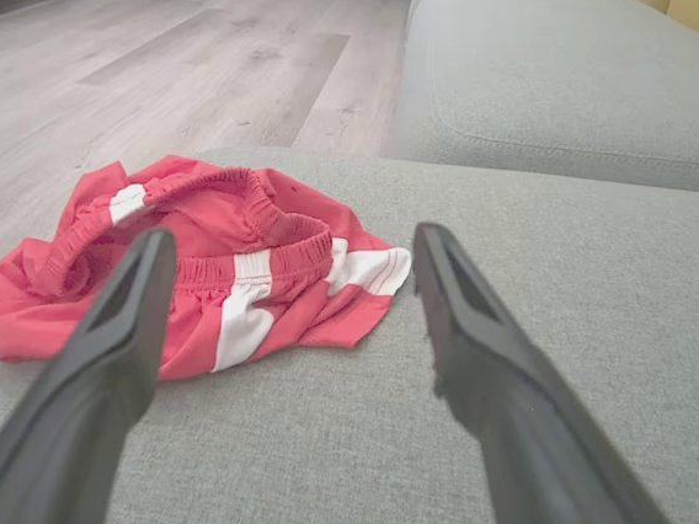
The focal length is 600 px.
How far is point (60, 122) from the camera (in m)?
1.551
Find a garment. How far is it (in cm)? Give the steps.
Location: (287, 274)
Opposite edges: (184, 377), (209, 164)
Apparent size = √((209 − 184)² + (377 − 164)²) = 214 px
Real size ≈ 10.9 cm
Depth = focal length × real size / apparent size = 600 × 10.9 / 214 = 30.6 cm
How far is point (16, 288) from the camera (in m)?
0.337
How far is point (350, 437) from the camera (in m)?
0.260
